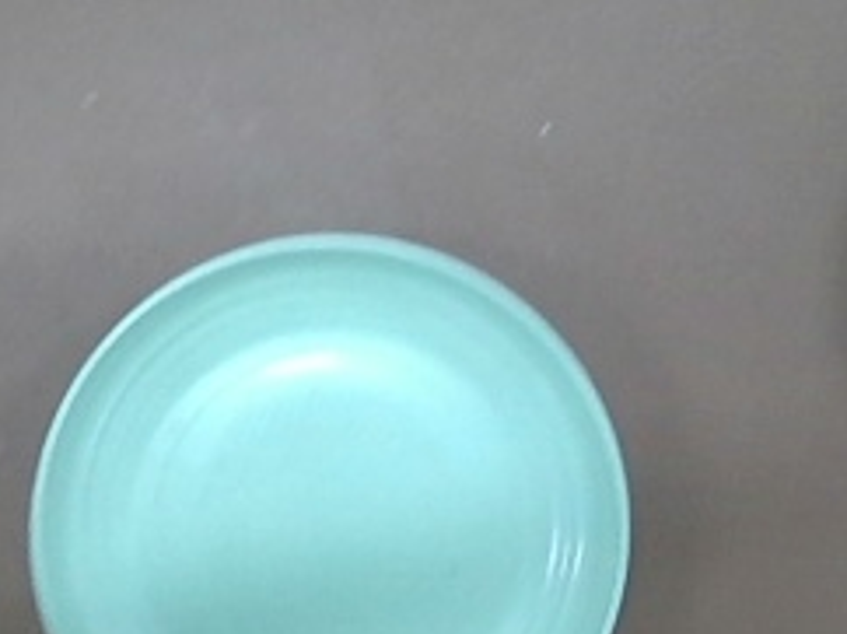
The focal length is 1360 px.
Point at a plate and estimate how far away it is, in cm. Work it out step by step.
Position in the image: (330, 499)
Edge pixels: (33, 532), (628, 532)
Apparent size = 628 − 33 = 595 px
Physical size ≈ 19.9 cm
Depth = focal length × physical size ÷ apparent size = 1360 × 19.9 ÷ 595 = 45.5 cm
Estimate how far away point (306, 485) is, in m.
0.469
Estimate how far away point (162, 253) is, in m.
0.469
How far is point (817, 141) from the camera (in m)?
0.463
